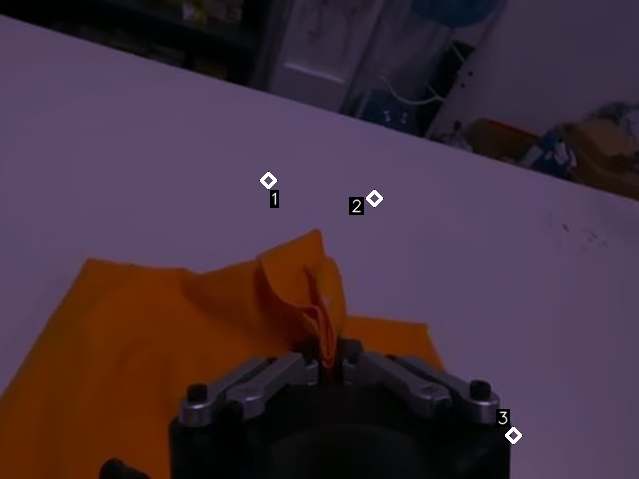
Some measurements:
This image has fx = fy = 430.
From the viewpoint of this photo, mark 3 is thirty-six centimetres away.
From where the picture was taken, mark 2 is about fifty-three centimetres away.
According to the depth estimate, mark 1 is forty-nine centimetres from the camera.
